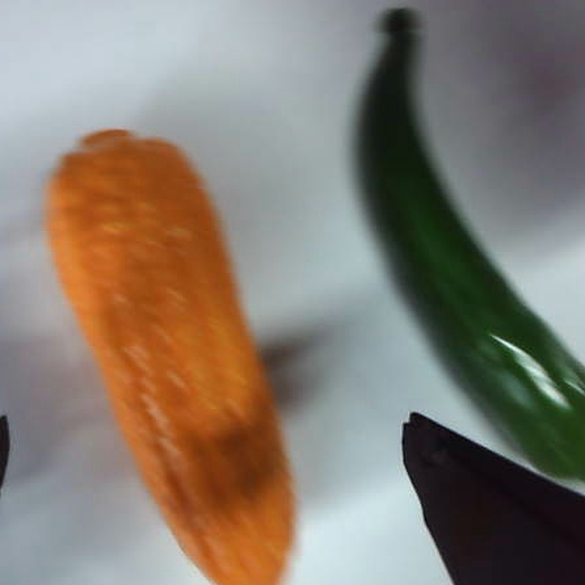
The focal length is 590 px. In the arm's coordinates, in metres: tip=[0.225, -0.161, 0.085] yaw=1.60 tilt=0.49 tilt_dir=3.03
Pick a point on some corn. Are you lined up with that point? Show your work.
Corn: at (173, 356)
Where the gripper would land: (204, 432)
Error right in the image: about -0.007 m
Error up in the image: about 0.018 m
Image right, in the arm's axes = (cos(yaw), sin(yaw)) = (cos(1.60), sin(1.60)) = (-0.029, 1.000)
Image up, in the arm's axes = (-sin(yaw), cos(yaw)) = (-1.000, -0.029)
Move = error right * image right + error up * image up = -0.007 * (-0.029, 1.000) + 0.018 * (-1.000, -0.029) = (-0.018, -0.008) m
New position = tip + move = (0.225, -0.161) + (-0.018, -0.008) = (0.207, -0.169) m
Length of the move = sqrt((-0.018)^2 + (-0.008)^2) = 0.01970 m
Lined up (within 0.02 m)? 0.01970 < 0.02, so yes
